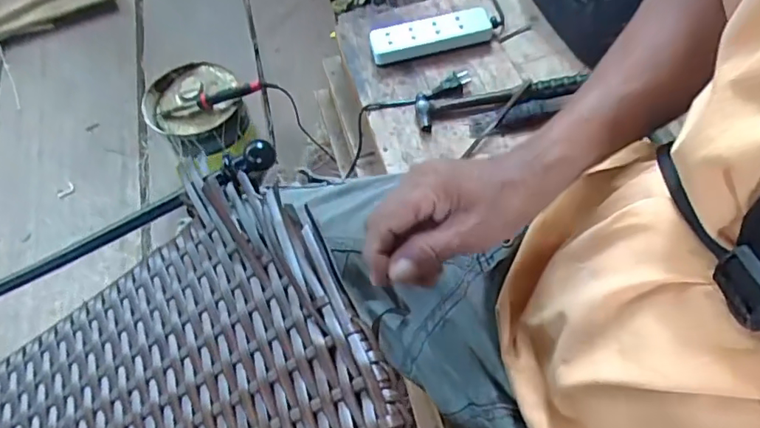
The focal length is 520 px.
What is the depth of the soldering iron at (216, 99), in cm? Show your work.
Opposite edges: (166, 109), (258, 90)
Actual span parallel to the image plane: about 15.8 cm
Apparent span = sqrt((258 - 166)^2 + (109 - 90)^2) = 94 px
Distance = focal length * actual span / apparent span = 520 * 15.8 / 94 = 87.4 cm
